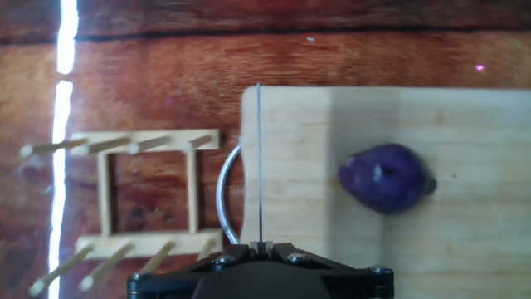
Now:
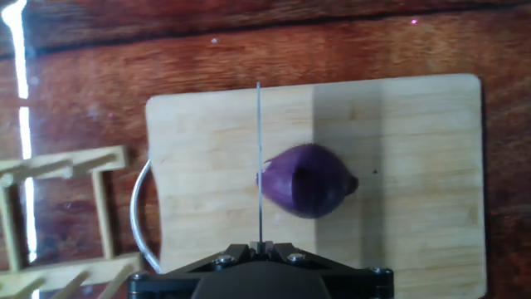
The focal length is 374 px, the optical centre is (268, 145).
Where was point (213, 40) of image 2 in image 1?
[310, 38]
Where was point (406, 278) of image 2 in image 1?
[471, 281]
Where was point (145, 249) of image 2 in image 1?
[227, 226]
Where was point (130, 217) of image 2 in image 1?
[216, 195]
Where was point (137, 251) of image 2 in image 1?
[219, 227]
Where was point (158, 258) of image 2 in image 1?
[238, 236]
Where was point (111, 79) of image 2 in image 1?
[211, 67]
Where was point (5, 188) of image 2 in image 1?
[105, 158]
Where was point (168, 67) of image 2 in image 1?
[264, 61]
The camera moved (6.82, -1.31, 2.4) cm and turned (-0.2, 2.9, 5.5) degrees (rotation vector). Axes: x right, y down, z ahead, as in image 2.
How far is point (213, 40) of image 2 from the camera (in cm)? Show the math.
In image 1: (310, 38)
Lens distortion: small
With the camera's turn undone = (310, 38) rotated by (0.2, -2.9, -5.5) degrees = (281, 34)
Disparity in x = 281 - 213 = 68 px
Pixels from centre = 281 - 268 = 13 px
Depth = (focal length * move right - pixels from centre * move ahead) / disparity = (374 * 6.82 - 13 * 2.4) / 68 = (2550.68 - 31.2) / 68 = 2519.48 / 68 = 37.1 cm
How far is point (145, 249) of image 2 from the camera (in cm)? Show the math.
In image 1: (227, 226)
Lens distortion: small
With the camera's turn undone = (227, 226) rotated by (0.2, -2.9, -5.5) degrees = (216, 230)
Disparity in x = 216 - 145 = 71 px
Pixels from centre = 216 - 268 = -52 px
Depth = (focal length * move right - pixels from centre * move ahead) / disparity = (374 * 6.82 - (-52) * 2.4) / 71 = (2550.68 - (-124.8)) / 71 = 2675.48 / 71 = 37.7 cm
